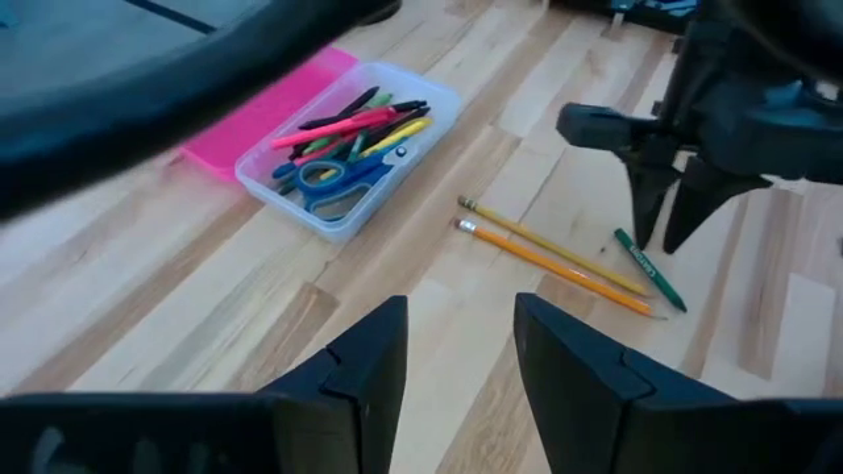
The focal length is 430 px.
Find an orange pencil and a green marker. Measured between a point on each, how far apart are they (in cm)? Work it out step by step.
Orange pencil: pixel (536, 258), depth ≈ 37.6 cm
Green marker: pixel (642, 262), depth ≈ 36.9 cm
Offset across the image ≈ 9.1 cm
Depth offset = 37.6 - 36.9 = 0.7 cm
Total distance = √(offset across the image² + depth offset²) = √(9.1² + 0.7²) = 9.1 cm
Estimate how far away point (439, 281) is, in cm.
36.8
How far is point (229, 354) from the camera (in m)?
0.334
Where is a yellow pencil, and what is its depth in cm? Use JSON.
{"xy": [466, 203], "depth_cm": 41.3}
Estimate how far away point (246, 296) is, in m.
0.363
